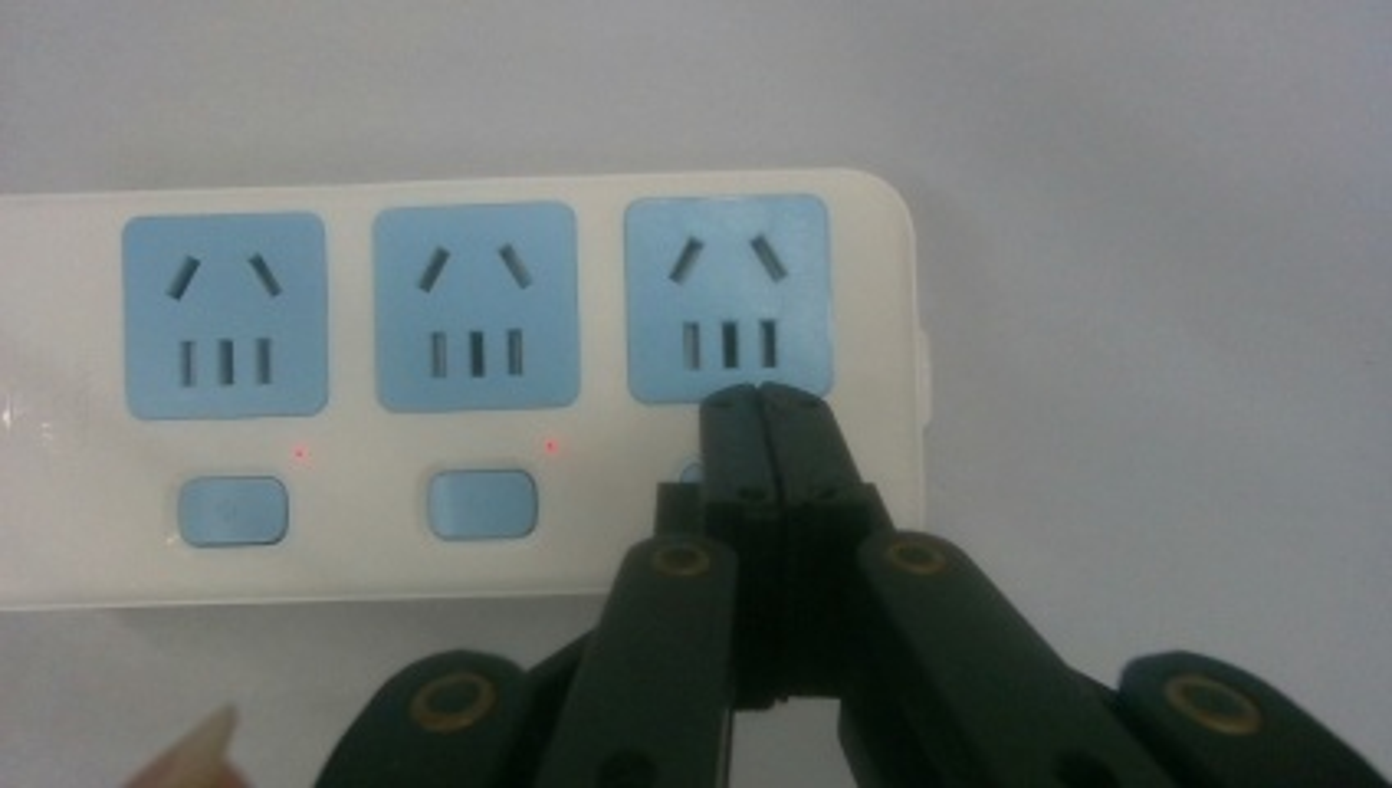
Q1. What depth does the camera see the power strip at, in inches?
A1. 4.7 inches.

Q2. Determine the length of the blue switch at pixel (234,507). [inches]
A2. 0.7 inches.

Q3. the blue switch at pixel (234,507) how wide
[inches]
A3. 0.4 inches.

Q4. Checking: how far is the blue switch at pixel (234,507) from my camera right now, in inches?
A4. 4.6 inches.

